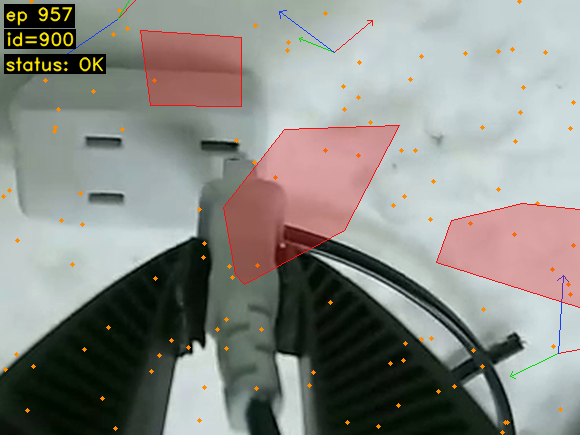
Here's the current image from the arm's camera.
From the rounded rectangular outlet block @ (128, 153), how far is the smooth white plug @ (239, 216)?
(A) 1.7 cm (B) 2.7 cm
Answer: (B) 2.7 cm
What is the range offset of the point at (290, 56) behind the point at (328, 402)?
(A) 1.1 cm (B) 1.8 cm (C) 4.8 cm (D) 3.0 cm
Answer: (C) 4.8 cm
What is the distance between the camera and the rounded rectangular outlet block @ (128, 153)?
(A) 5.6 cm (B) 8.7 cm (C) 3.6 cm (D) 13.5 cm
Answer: (D) 13.5 cm
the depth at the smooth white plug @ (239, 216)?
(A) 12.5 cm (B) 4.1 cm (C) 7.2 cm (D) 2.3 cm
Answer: (A) 12.5 cm
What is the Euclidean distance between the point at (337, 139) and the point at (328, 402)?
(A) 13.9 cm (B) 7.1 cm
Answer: (B) 7.1 cm
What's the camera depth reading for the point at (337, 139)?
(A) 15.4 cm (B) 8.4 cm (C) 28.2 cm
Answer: (A) 15.4 cm
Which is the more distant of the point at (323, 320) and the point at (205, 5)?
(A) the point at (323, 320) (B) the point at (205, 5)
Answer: (B) the point at (205, 5)
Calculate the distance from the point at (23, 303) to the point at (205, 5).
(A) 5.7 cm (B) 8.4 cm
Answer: (B) 8.4 cm
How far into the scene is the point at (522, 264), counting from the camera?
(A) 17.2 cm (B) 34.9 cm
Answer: (A) 17.2 cm
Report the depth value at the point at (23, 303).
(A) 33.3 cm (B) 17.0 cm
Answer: (B) 17.0 cm
